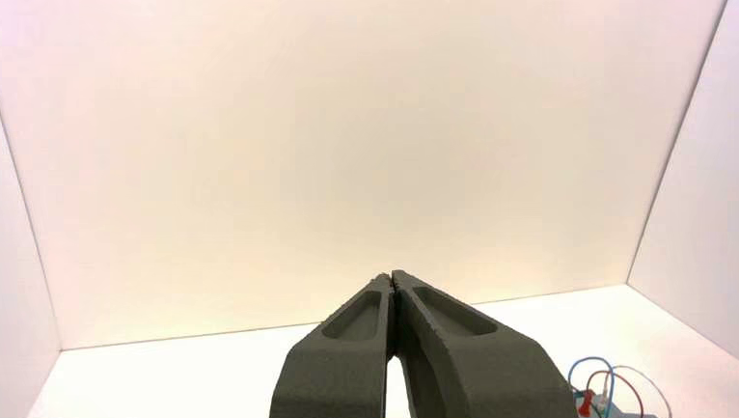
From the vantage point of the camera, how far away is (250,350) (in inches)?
27.39

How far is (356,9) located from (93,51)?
354 mm

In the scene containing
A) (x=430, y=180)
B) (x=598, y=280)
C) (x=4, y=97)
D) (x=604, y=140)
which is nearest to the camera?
(x=4, y=97)

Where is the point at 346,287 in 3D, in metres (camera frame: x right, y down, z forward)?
(-0.042, 0.145, 0.771)

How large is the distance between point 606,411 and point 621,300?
469 millimetres

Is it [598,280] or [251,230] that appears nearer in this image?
[251,230]

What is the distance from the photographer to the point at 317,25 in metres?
0.595

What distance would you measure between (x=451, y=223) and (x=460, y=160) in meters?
0.121

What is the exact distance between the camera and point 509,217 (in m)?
0.817

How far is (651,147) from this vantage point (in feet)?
2.789

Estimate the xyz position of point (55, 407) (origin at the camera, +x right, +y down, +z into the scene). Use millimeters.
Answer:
(-438, 278, 565)

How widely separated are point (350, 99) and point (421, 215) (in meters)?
0.245

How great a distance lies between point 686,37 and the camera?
77.5cm

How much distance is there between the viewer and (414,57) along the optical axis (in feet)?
2.127

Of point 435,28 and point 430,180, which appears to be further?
point 430,180

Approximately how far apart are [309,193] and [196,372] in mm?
332

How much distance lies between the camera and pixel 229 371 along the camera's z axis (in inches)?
25.58

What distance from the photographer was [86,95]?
547 millimetres

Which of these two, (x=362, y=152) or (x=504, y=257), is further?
(x=504, y=257)

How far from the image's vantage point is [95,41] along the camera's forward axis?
0.529 meters

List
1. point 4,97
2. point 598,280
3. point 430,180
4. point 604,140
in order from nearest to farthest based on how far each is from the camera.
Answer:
1. point 4,97
2. point 430,180
3. point 604,140
4. point 598,280

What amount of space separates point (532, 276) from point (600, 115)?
13.69 inches

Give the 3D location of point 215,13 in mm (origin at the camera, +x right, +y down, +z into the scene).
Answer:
(-204, -259, 555)
